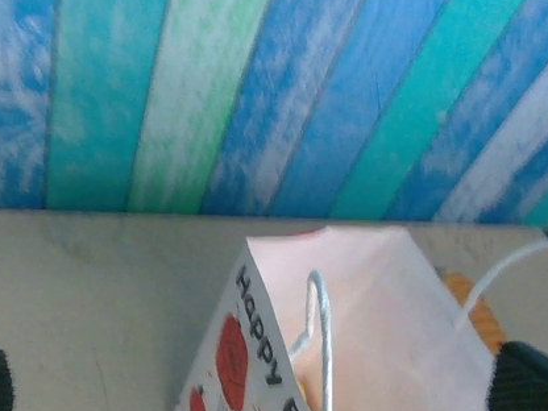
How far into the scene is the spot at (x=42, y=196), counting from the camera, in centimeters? 57.8
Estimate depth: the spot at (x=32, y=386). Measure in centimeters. 43.7
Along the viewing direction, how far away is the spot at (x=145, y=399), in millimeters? 465
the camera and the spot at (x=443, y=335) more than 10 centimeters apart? yes
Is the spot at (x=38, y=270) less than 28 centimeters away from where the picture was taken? no
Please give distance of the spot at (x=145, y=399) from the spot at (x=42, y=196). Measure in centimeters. 26.4
